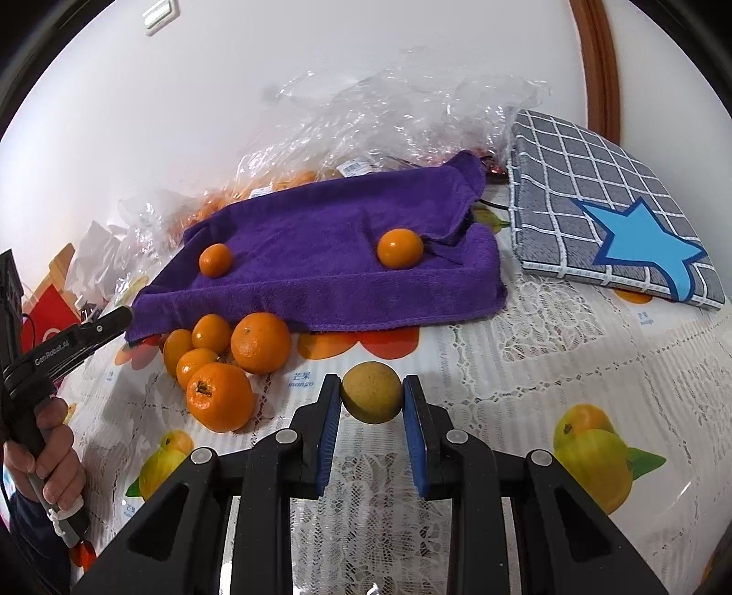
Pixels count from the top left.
Operator: Estimate the camera's range to the spot at 565,372.
Robot: 13.0 cm
Operator: Estimate, in the real 3D scene, the distance from the spot at 565,372 to the spot at 417,514.
Robot: 10.9 cm
Operator: Quick one: the spot at 417,514 nearer the lens than the spot at 277,370? Return a boolean.
Robot: True
Operator: What distance separates the spot at 374,179 from the camera?
Robot: 31.3 cm
